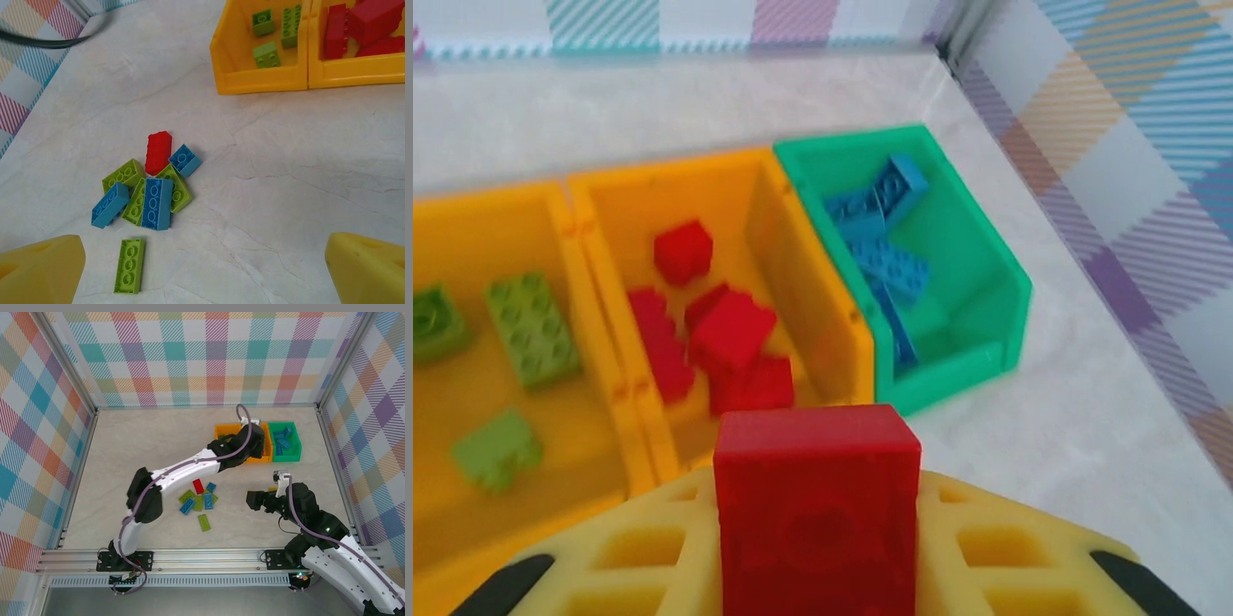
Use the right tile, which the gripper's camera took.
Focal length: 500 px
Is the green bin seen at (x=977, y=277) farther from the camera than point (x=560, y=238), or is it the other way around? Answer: The green bin seen at (x=977, y=277).
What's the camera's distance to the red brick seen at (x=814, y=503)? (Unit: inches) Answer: 2.6 in.
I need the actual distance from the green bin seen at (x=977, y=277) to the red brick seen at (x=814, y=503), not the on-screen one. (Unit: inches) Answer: 11.9 in.
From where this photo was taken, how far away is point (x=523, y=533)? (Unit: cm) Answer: 21.3 cm.
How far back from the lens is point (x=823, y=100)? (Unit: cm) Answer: 46.1 cm.
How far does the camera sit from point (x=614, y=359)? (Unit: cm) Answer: 22.3 cm.
